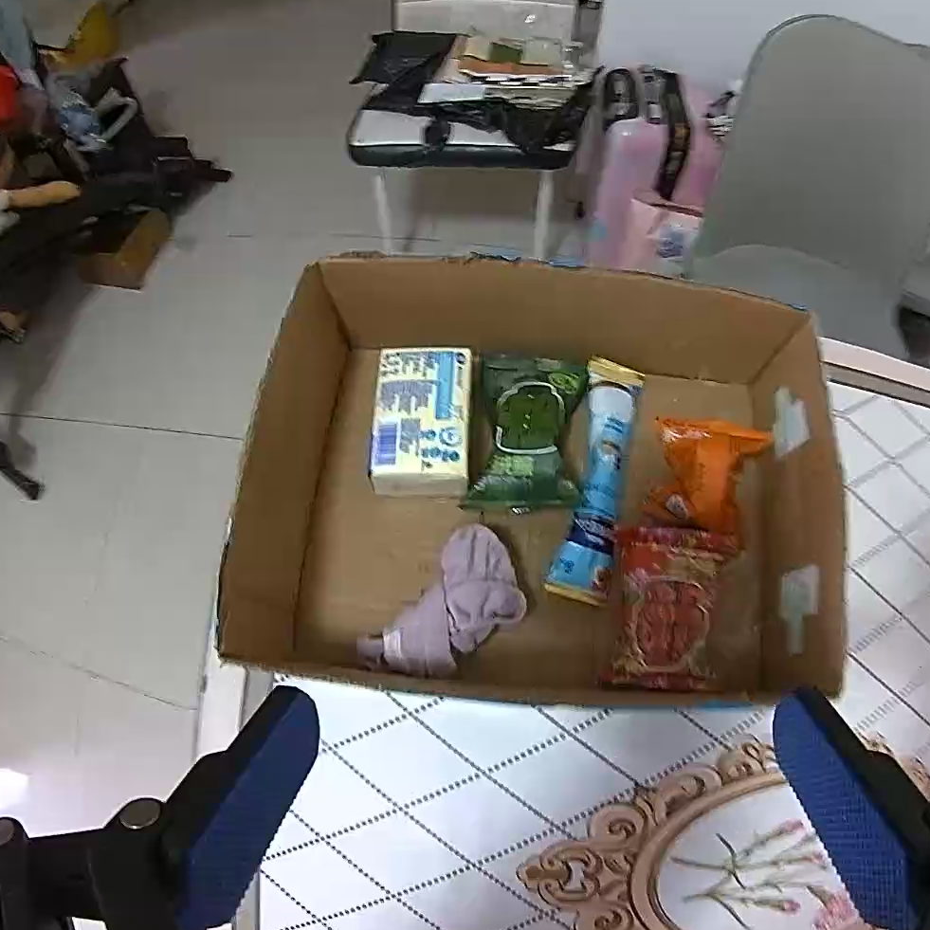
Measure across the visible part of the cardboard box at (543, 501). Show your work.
Real span ~ 27.9 cm
Opposite edges: (524, 700), (567, 269)
Apparent span = sqrt((567 - 524)**2 + (700 - 269)**2) = 433 px
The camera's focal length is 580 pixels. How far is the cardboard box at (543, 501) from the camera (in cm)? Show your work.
Depth = focal length * real span / apparent span = 580 * 27.9 / 433 = 37.4 cm
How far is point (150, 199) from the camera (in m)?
1.16
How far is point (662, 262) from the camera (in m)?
1.02
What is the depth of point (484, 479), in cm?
37.1
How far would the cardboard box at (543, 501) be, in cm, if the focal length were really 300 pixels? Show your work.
Depth = focal length * real span / apparent span = 300 * 27.9 / 433 = 19.3 cm
